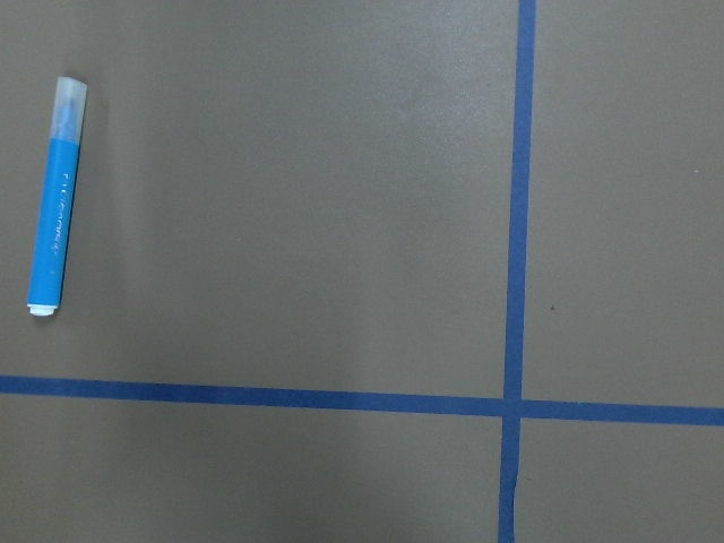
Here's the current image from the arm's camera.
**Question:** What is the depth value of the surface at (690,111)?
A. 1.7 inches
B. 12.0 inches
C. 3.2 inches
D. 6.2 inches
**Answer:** B

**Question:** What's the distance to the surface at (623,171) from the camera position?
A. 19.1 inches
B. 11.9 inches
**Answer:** B

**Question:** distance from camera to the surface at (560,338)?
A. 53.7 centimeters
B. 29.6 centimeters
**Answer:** B

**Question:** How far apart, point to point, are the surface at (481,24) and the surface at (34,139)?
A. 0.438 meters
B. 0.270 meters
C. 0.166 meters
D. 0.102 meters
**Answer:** B

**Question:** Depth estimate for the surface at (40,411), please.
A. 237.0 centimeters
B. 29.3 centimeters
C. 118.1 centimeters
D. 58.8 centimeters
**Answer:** B

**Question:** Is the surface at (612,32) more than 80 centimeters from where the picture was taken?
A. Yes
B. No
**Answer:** B

